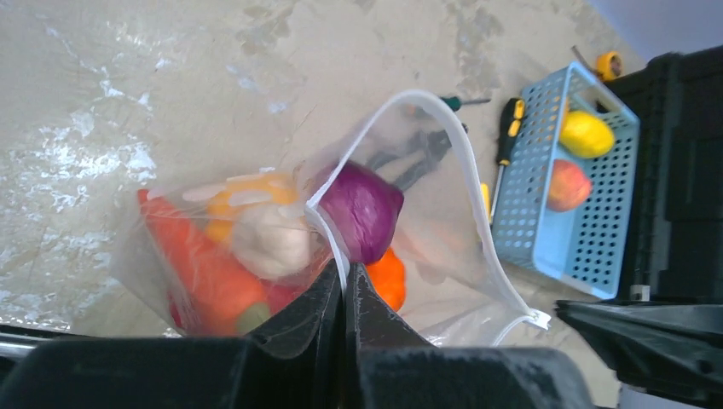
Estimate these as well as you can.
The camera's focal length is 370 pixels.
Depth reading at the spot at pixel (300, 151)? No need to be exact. approx. 39 centimetres
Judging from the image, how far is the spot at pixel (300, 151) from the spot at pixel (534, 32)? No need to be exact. approx. 45 centimetres
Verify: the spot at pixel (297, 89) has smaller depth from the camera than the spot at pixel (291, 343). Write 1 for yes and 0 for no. 0
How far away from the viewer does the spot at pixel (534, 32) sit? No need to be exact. approx. 59 centimetres
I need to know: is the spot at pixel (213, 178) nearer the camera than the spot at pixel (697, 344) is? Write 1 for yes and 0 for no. 0
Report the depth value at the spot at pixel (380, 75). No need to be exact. approx. 44 centimetres
